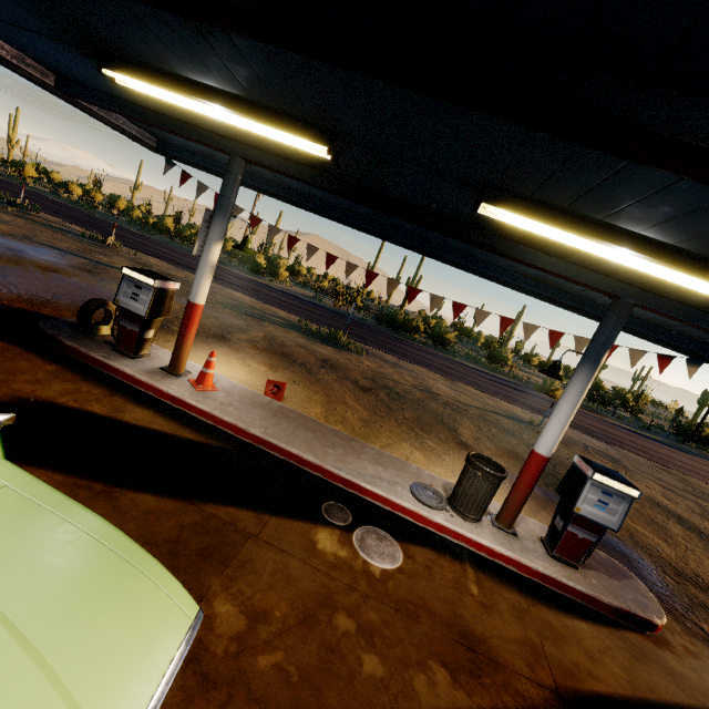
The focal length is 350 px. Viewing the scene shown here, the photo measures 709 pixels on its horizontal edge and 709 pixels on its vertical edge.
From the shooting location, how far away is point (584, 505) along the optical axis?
516cm

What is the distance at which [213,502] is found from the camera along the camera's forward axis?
4.14m

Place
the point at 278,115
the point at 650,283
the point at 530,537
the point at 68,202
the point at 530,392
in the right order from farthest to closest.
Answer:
the point at 68,202
the point at 530,392
the point at 530,537
the point at 650,283
the point at 278,115

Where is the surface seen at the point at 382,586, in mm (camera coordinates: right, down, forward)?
(312, 2561, 3912)

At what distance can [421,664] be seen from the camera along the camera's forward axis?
3.23m

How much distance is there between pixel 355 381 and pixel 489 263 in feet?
16.9

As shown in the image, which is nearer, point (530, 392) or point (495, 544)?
point (495, 544)

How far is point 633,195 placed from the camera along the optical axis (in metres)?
2.65

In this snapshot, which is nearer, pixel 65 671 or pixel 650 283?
pixel 65 671

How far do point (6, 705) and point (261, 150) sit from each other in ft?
20.5

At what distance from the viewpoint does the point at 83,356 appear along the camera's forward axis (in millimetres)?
6031

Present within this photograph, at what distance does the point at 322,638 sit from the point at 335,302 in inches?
1022

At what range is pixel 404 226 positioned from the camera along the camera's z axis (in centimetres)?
709

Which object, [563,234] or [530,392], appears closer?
[563,234]

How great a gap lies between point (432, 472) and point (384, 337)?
49.1 feet

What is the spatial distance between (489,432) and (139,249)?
1926 cm

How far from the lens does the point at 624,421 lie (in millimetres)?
25750

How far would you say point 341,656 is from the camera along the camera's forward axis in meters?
3.03

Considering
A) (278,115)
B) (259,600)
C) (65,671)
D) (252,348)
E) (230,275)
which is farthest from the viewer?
(230,275)

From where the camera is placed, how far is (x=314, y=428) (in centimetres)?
654

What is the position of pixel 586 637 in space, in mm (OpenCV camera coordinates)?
(2859, 3487, 4367)

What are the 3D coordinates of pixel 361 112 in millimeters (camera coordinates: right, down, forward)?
(62, -2086, 3055)

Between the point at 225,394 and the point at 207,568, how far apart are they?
352cm
